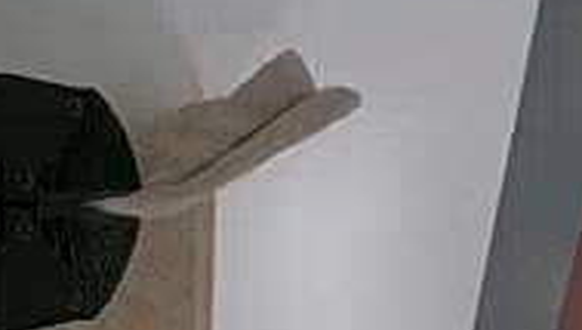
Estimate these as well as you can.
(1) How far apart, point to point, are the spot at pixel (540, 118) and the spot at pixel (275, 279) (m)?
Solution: 1.679
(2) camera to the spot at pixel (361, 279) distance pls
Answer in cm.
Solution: 40.0
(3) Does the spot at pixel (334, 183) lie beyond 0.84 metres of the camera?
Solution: Nope.
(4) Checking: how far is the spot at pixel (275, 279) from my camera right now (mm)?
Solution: 362
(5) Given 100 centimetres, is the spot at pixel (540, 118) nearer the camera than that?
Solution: Nope.
